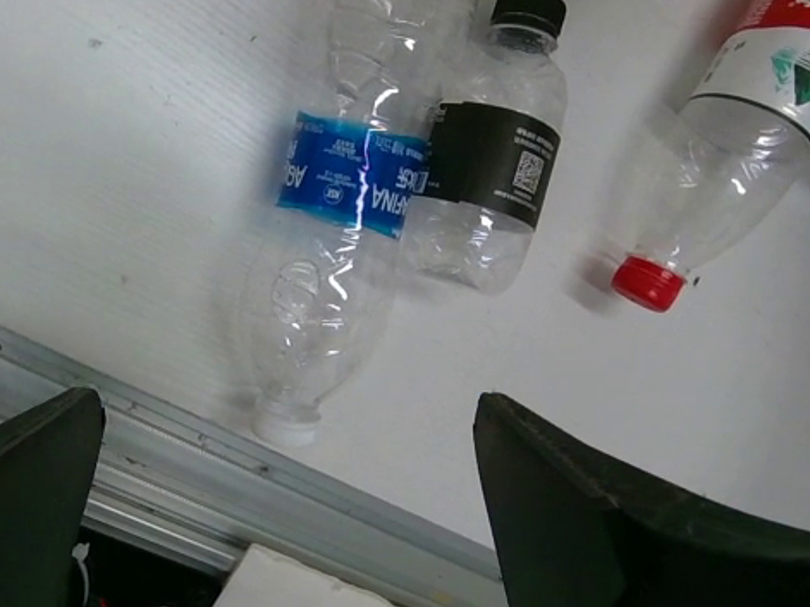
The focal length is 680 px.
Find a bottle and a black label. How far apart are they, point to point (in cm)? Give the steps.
Bottle: at (472, 220), depth ≈ 29.1 cm
Black label: at (490, 155), depth ≈ 28.4 cm
Difference across the image ≈ 2.7 cm
Depth difference = 29.1 − 28.4 = 0.7 cm
Straight-line distance = √(difference across the image² + depth difference²) = √(2.7² + 0.7²) = 2.8 cm
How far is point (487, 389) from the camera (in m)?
0.382
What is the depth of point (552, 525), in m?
0.102
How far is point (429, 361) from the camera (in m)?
0.370
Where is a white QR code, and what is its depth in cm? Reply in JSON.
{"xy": [530, 169], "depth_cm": 28.8}
